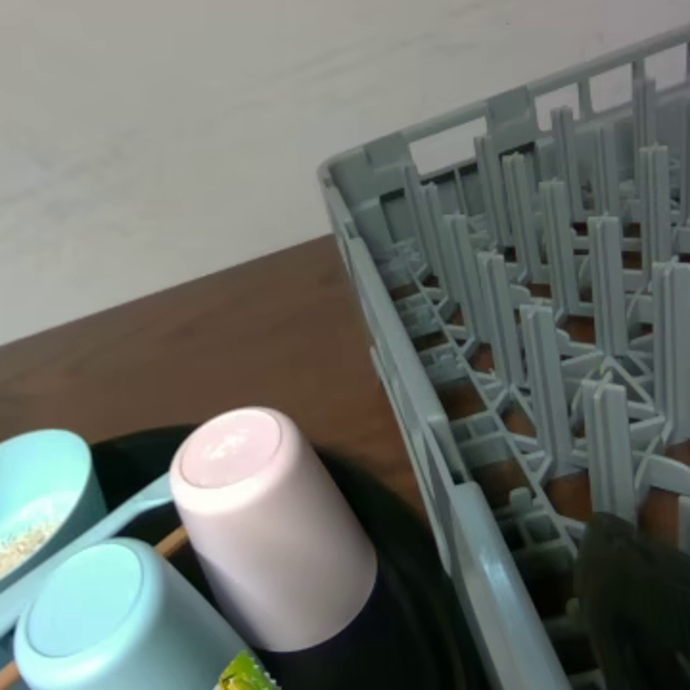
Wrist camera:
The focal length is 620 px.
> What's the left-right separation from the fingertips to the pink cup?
0.9 cm to the right.
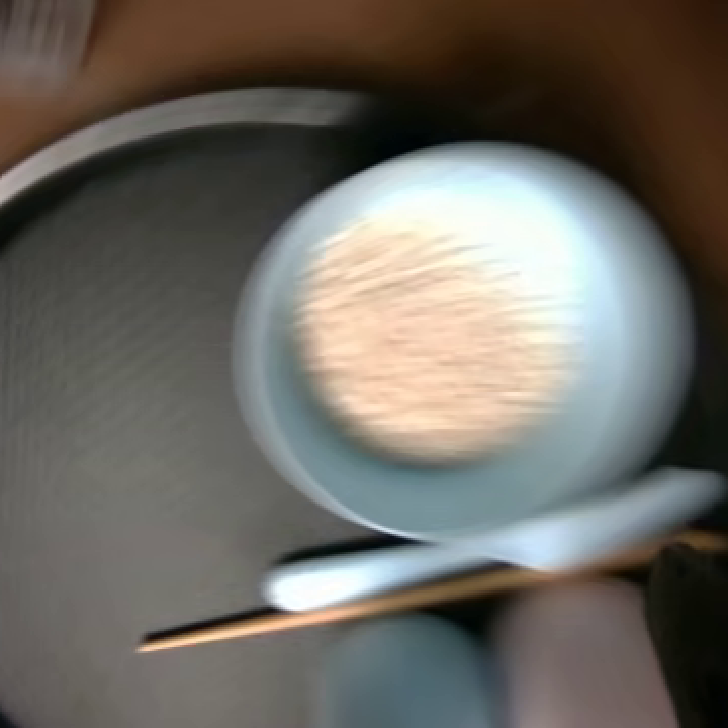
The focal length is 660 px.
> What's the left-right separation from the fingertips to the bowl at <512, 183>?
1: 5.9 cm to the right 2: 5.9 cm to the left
1: 5.9 cm to the right
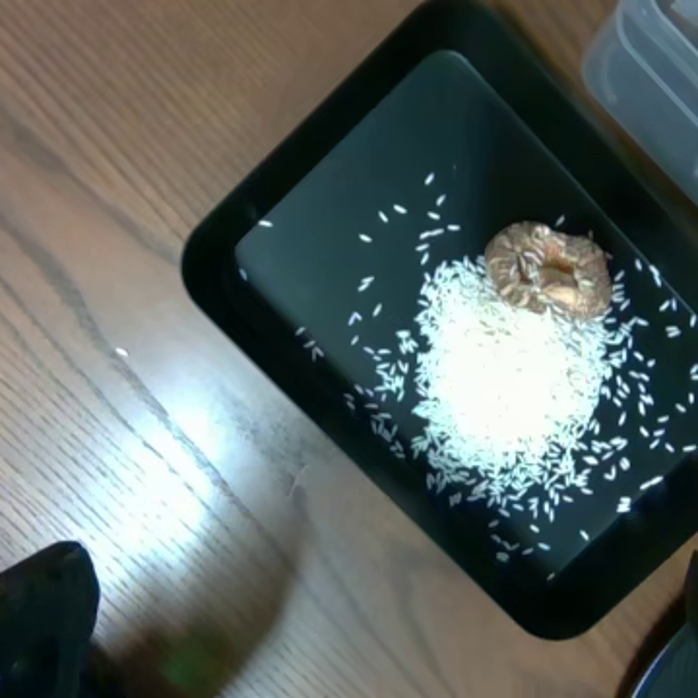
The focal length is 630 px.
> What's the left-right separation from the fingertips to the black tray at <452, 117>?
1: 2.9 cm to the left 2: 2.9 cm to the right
2: 2.9 cm to the right
